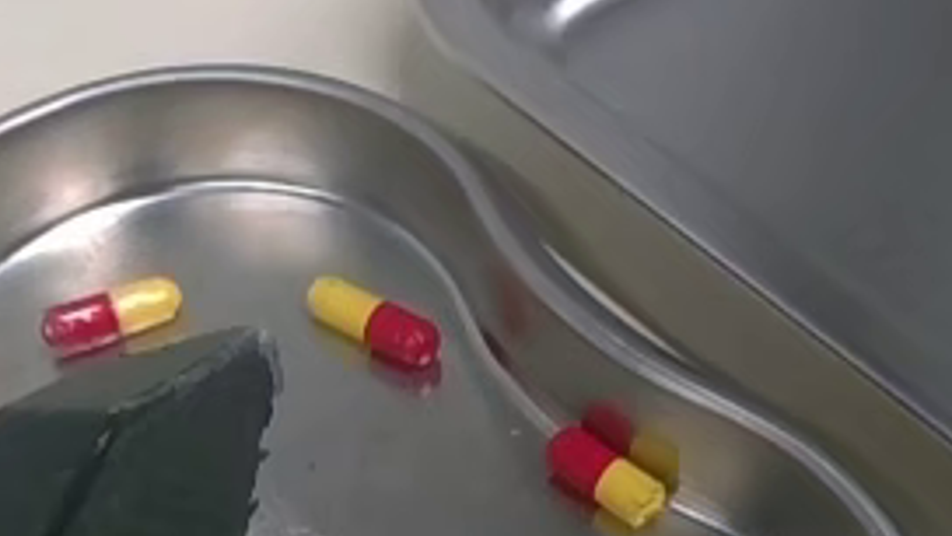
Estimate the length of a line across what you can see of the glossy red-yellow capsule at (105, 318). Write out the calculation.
True size ≈ 2.1 cm
Edges: (42, 338), (179, 295)
Apparent size = sqrt((179 - 42)^2 + (338 - 295)^2) = 144 px
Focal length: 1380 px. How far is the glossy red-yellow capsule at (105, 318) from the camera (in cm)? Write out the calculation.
Distance = focal length * true size / apparent size = 1380 * 2.1 / 144 = 20.1 cm
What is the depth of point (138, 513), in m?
0.076
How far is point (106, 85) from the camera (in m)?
0.224
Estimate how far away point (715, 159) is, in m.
0.248
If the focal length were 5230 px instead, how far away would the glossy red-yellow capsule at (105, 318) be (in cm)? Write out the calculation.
Distance = focal length * true size / apparent size = 5230 * 2.1 / 144 = 76.3 cm
